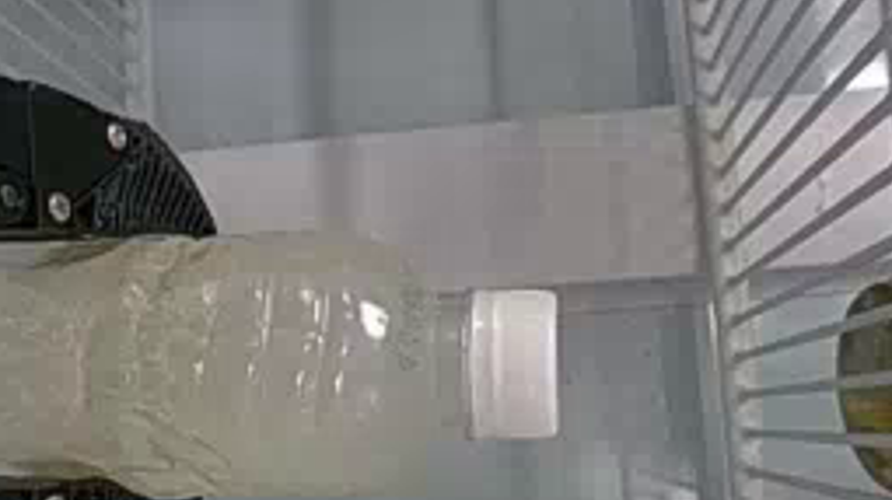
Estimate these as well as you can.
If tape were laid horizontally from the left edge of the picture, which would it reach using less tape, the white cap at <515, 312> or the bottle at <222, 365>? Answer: the bottle
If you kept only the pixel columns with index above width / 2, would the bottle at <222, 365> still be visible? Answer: no
